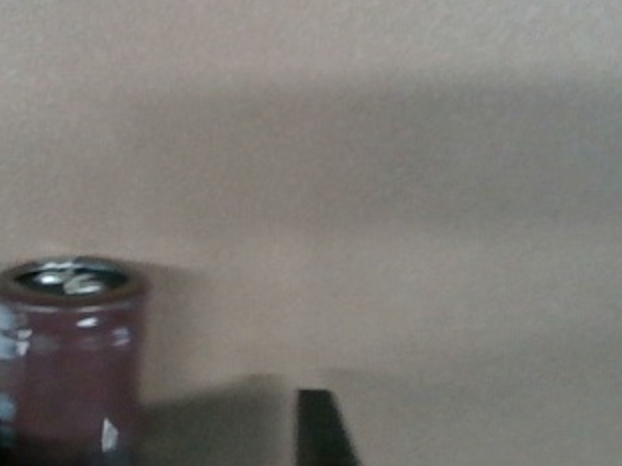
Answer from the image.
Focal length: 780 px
Between the point at (x=489, y=43) and the electrolytic capacitor at (x=67, y=463), the distance is eleven centimetres.
Ranking the point at (x=549, y=293) and the point at (x=51, y=429) by depth, the farther comes out as the point at (x=549, y=293).
From the lens, the electrolytic capacitor at (x=67, y=463) is about thirteen centimetres away.
The Euclidean distance from the point at (x=301, y=237) to the point at (x=51, y=429) measures six centimetres.
When the point at (x=527, y=417) and the point at (x=39, y=465) are compared by distance to the camera, the closer is the point at (x=39, y=465).
